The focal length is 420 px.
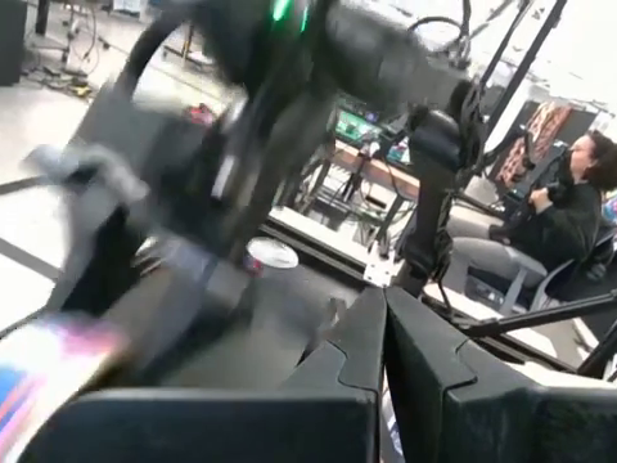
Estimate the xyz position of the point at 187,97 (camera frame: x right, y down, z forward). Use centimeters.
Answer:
(-117.0, -131.0, 419.4)

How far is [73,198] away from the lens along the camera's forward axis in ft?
0.708

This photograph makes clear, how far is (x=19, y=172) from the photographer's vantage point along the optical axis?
2.186m

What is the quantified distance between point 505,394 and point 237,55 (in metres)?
0.189

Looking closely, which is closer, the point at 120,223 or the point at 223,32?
the point at 223,32

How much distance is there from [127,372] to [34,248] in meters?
1.875

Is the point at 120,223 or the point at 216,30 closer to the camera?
the point at 216,30

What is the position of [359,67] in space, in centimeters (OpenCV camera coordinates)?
(2.9, -9.3, 23.5)

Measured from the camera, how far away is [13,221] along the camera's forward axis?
6.154 ft

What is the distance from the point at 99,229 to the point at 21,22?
3.450m

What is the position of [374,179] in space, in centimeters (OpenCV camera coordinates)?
(27.8, -21.6, 172.0)

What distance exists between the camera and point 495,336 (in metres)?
0.744

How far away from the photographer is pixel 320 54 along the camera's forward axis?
23.0cm

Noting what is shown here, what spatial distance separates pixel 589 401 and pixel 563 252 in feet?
7.362

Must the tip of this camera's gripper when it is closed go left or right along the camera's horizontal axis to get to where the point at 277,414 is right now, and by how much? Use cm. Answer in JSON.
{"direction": "left", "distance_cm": 2.3}

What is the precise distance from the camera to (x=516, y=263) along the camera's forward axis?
194.4 cm

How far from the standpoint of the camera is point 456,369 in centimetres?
6.0

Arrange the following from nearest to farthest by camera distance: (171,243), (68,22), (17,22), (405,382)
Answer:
(405,382) → (171,243) → (17,22) → (68,22)

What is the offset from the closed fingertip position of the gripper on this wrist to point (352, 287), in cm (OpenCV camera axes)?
(6.0, 8.0, 63.3)

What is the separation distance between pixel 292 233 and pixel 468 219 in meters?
1.558

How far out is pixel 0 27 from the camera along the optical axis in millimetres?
2766

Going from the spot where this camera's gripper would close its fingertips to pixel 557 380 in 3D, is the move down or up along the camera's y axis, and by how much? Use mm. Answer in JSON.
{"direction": "down", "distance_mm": 150}

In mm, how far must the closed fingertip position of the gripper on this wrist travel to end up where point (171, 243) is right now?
135

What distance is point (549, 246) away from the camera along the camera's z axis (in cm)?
195.1

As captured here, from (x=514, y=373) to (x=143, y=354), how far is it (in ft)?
0.577

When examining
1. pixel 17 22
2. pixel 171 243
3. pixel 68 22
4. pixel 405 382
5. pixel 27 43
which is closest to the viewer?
pixel 405 382

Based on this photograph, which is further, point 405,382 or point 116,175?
point 116,175
